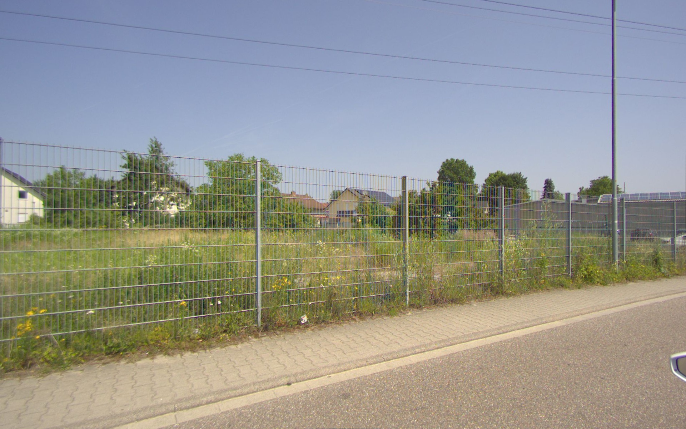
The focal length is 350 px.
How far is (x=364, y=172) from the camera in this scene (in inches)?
211

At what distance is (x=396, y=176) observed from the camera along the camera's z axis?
5.72 m

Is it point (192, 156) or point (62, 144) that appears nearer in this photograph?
point (62, 144)

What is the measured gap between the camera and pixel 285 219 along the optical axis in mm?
24829

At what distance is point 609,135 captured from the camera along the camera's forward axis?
914 centimetres

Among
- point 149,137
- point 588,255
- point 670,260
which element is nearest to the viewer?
point 588,255

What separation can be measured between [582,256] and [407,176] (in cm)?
551

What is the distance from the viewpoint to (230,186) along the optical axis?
27.3 m

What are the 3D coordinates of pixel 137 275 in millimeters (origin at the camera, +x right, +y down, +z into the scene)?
(-2936, 789, 4964)

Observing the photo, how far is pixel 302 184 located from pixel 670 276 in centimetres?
1046

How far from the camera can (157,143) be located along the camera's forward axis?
41.0 metres

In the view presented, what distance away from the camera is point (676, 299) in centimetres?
671

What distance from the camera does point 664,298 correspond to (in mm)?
6896

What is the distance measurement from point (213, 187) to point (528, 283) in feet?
81.8

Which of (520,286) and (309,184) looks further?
(520,286)

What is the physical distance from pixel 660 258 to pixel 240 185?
24381 millimetres

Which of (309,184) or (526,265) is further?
(526,265)

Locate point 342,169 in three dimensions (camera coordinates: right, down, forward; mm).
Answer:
(-51, -674, 5200)

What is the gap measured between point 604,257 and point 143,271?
1051 cm

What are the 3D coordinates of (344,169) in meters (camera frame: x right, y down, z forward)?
(-0.02, -0.67, 5.16)

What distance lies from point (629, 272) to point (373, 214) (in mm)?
12156

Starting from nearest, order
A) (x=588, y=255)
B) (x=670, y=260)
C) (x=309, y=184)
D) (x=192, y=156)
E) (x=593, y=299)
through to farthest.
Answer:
1. (x=192, y=156)
2. (x=309, y=184)
3. (x=593, y=299)
4. (x=588, y=255)
5. (x=670, y=260)

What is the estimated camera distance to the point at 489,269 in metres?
8.26
